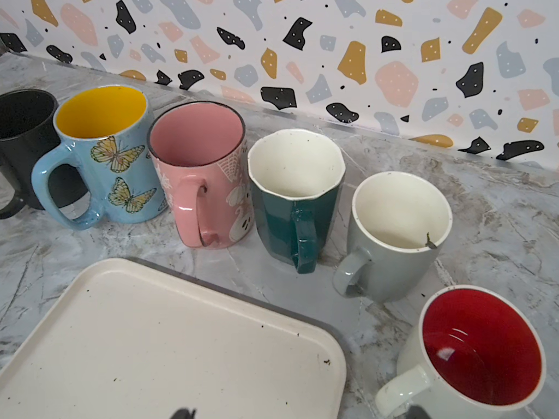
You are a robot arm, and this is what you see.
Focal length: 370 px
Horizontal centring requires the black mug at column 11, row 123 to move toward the right.
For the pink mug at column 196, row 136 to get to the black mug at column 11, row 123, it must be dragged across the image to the left.
